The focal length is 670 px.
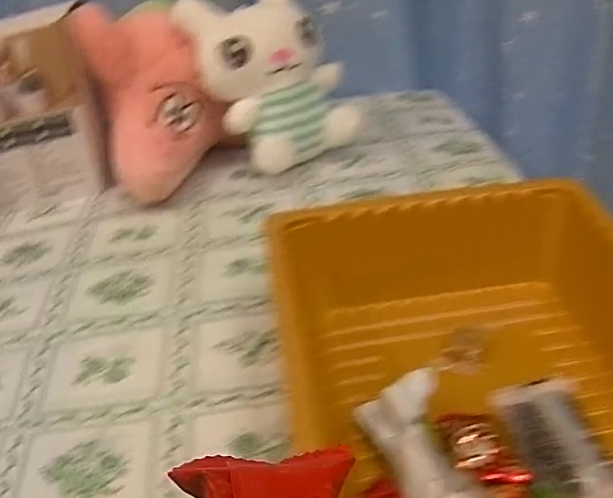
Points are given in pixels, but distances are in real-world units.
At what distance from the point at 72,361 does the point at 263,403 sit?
13.9 centimetres

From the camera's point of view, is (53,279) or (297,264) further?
(53,279)

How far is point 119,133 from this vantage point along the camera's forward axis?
2.056 feet

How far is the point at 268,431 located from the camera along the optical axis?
355 millimetres

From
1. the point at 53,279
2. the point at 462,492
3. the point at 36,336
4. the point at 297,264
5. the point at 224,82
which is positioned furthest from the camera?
the point at 224,82

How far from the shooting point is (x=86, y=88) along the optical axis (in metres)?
0.623

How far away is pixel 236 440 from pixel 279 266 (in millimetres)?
98

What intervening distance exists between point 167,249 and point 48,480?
0.233 m

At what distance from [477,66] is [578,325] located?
1.726ft

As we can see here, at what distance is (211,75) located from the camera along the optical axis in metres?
0.600

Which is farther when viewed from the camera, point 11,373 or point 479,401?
point 11,373

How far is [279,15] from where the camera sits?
1.979ft

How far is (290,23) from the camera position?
604 mm

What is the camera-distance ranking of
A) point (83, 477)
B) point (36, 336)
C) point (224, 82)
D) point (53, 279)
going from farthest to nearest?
point (224, 82) > point (53, 279) > point (36, 336) > point (83, 477)

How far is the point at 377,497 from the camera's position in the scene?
28.0 cm

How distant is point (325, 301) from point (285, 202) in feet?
0.540

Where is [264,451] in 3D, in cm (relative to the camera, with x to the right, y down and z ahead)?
(-2.1, 10.5, 34.4)

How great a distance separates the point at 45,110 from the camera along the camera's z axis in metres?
0.610

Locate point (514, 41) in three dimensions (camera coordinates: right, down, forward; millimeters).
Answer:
(263, -272, 820)

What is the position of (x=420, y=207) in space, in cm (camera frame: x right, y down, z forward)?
(7.2, -2.7, 43.1)

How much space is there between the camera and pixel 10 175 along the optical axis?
2.090 feet

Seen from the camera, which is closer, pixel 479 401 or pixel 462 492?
pixel 462 492

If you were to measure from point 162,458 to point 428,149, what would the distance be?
16.44 inches
